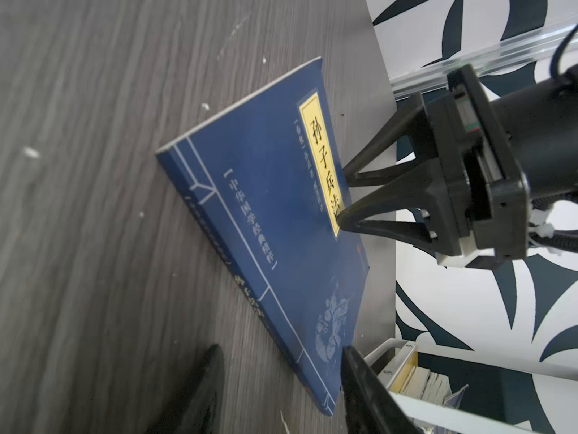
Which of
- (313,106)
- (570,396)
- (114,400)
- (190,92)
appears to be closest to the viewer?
(114,400)

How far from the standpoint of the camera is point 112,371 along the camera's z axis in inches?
2.62

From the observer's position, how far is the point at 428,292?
16.97 inches

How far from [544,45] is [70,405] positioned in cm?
67.7

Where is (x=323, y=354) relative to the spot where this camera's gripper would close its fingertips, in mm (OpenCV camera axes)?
(25, 32, 63)

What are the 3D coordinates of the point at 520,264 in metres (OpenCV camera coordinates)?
(0.356, 0.068, 0.381)

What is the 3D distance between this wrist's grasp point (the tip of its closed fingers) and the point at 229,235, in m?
0.049

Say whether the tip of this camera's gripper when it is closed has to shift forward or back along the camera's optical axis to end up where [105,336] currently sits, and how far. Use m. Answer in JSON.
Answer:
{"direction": "back", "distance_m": 0.028}

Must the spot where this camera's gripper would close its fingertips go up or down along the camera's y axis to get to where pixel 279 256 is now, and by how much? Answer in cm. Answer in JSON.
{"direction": "up", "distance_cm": 3.3}

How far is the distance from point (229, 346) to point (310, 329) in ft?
0.183

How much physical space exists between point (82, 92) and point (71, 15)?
1.9 cm

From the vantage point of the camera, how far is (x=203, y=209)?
3.39 inches

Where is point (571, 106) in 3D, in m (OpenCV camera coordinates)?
(0.127, -0.046, 0.113)

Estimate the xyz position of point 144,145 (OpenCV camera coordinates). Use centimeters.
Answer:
(-4.6, -2.2, 7.7)

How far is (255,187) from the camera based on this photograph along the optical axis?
10.9 centimetres

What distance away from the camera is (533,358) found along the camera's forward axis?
1.150 ft

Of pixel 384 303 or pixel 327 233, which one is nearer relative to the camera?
pixel 327 233

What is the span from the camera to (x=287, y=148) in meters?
0.134

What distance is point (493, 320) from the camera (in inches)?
15.00

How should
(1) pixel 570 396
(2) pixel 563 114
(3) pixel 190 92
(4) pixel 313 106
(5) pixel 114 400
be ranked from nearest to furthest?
(5) pixel 114 400, (3) pixel 190 92, (2) pixel 563 114, (4) pixel 313 106, (1) pixel 570 396

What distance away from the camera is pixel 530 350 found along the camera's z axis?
35.4cm

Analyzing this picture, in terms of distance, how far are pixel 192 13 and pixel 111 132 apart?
5.9cm

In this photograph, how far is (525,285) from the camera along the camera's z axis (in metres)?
0.373

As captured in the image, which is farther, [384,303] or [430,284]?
[430,284]

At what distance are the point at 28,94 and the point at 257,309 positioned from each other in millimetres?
101

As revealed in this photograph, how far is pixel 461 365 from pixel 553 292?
16.2 centimetres

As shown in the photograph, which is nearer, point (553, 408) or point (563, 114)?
point (563, 114)
